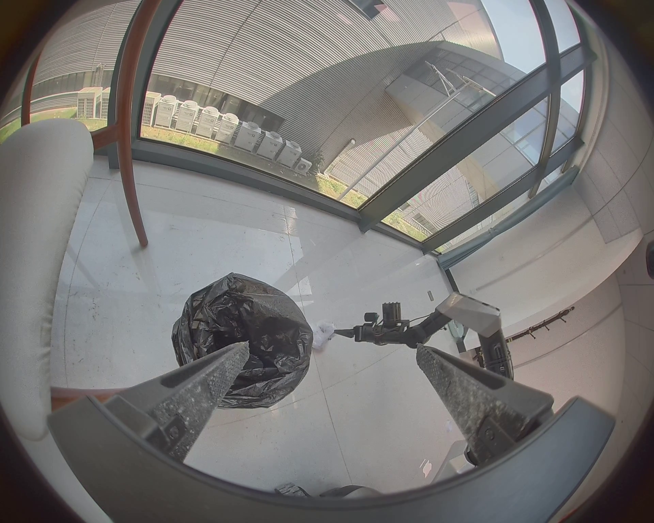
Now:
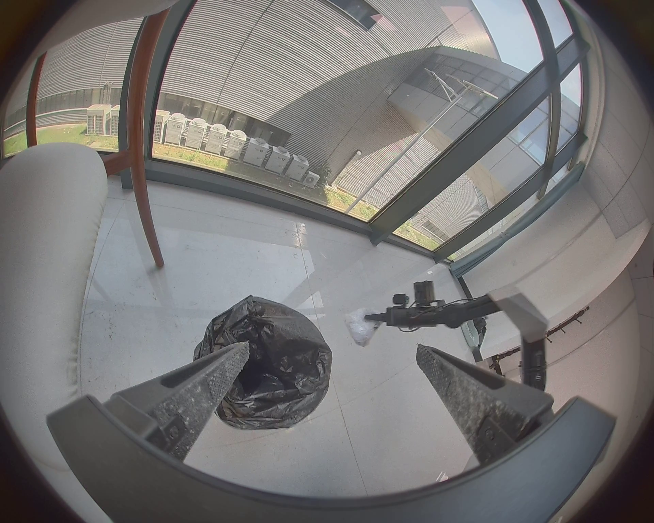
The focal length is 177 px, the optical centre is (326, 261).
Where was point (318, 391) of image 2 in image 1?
[298, 371]
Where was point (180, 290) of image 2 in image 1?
[164, 270]
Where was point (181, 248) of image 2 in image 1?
[167, 228]
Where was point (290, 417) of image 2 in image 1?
[269, 396]
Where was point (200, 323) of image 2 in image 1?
[181, 302]
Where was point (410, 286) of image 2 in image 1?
[397, 276]
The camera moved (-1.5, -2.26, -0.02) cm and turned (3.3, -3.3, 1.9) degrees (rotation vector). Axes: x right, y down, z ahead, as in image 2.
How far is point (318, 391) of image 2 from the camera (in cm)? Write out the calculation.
Match in image 1: (298, 371)
Lens distortion: too large to triangulate
Depth ≈ 30.7 cm
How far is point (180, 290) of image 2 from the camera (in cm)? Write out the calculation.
Match in image 1: (164, 270)
Lens distortion: too large to triangulate
Depth ≈ 45.8 cm
